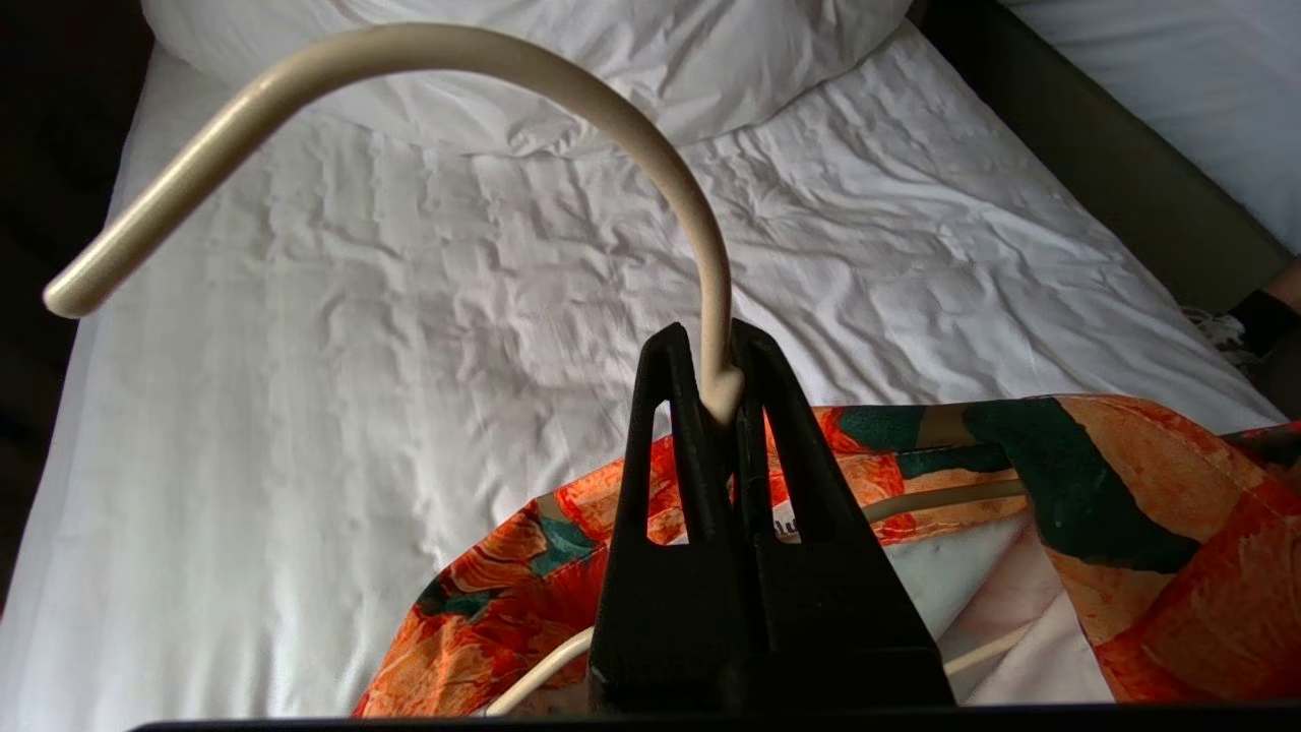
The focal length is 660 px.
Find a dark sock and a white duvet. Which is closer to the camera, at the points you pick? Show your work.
Dark sock: at (1266, 318), depth ≈ 100.0 cm
White duvet: at (350, 372), depth ≈ 68.7 cm
Compare the depths: 68.7 < 100.0
Answer: white duvet
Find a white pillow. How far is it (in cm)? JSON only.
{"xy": [706, 59], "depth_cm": 82.0}
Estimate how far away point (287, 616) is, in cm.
54.6
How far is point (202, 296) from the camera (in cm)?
74.9
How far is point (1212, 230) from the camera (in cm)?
123.5
